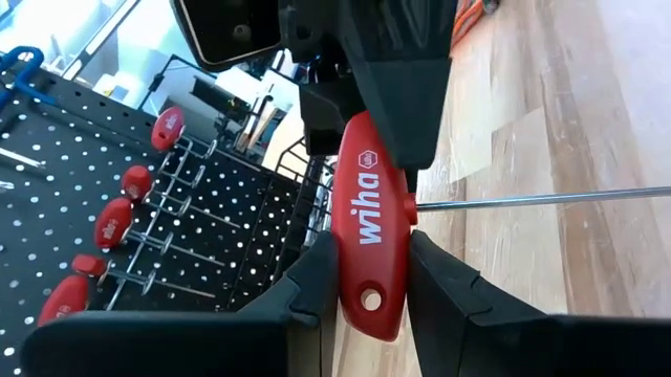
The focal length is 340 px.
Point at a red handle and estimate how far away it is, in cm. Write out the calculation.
Pixel: (169, 126)
Endpoints: (155, 147), (180, 109)
Size in the image = √((180 - 155)² + (147 - 109)²) = 45 px
Physical size ≈ 5.1 cm
Depth = focal length · physical size / size in the image = 340 · 5.1 / 45 = 38.5 cm
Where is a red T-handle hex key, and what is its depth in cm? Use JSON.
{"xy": [112, 231], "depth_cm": 33.3}
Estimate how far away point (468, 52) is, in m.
0.36
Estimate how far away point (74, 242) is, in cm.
33.6
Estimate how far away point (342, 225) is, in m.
0.10
